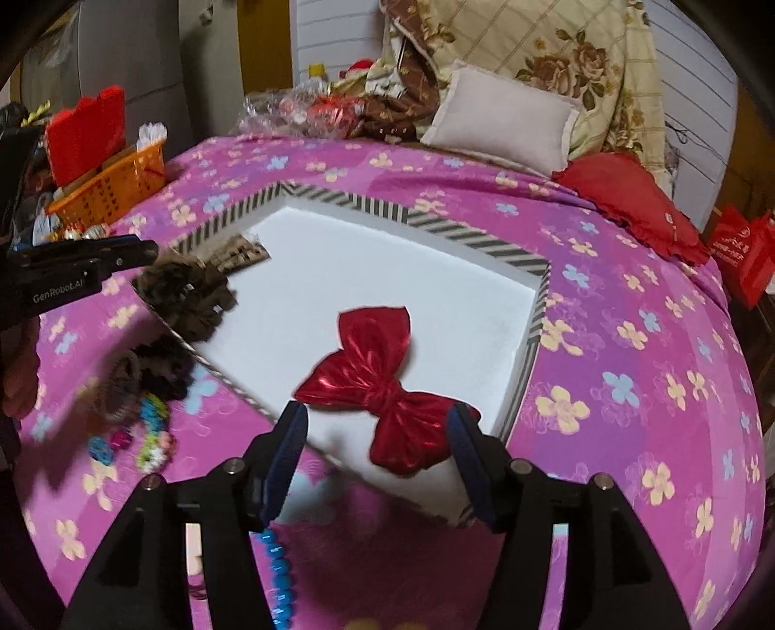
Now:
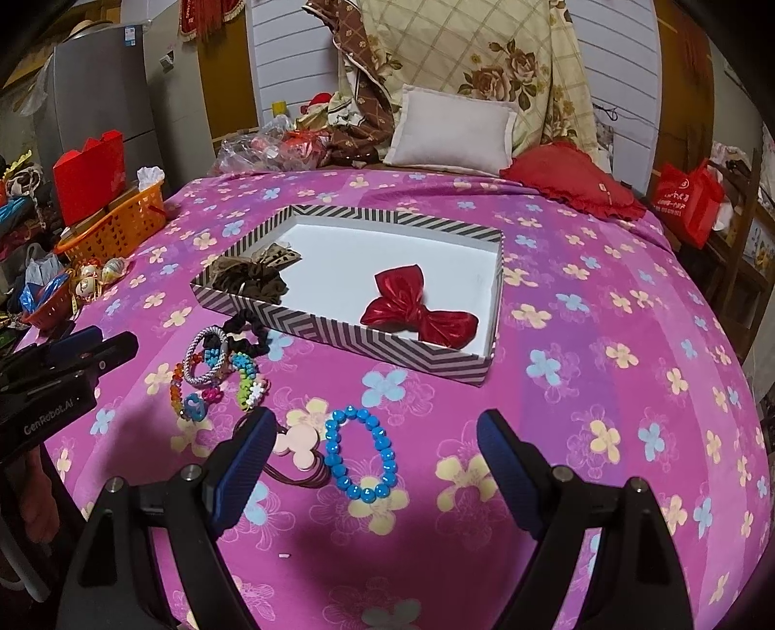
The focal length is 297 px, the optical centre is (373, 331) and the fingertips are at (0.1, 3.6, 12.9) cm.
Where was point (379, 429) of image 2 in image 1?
[282, 562]
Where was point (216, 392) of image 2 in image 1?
[125, 436]
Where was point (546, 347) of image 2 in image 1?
[569, 471]
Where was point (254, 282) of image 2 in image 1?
[194, 291]
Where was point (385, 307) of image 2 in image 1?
[340, 374]
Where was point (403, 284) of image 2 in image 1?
[377, 337]
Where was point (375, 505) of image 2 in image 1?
out of view
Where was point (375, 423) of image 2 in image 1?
[280, 553]
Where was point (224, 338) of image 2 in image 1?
[137, 371]
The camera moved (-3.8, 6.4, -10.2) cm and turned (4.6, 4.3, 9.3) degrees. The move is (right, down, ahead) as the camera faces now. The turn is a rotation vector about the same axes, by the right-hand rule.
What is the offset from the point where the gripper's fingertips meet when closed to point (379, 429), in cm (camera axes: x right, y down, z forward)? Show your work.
Same point in image 1: (282, 562)
Lens distortion: too large to triangulate
Depth by eye ≈ 19.8 cm
Right of the camera ≈ 0.4 cm
Down from the camera ≈ 6.8 cm
Offset = (right, down, depth) - fingertips = (0.4, 6.8, 19.8) - (0.1, 3.6, 12.9) = (0.3, 3.2, 6.9) cm
Would the fingertips close on that exact spot? no
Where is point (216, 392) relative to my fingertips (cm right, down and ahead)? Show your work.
Same point in image 1: (125, 436)
Lens distortion: too large to triangulate
Depth by eye ≈ 22.5 cm
Right of the camera ≈ -13.5 cm
Down from the camera ≈ 5.2 cm
Offset = (right, down, depth) - fingertips = (-13.5, 5.2, 22.5) - (0.1, 3.6, 12.9) = (-13.6, 1.6, 9.6) cm
Would the fingertips close on that exact spot? no
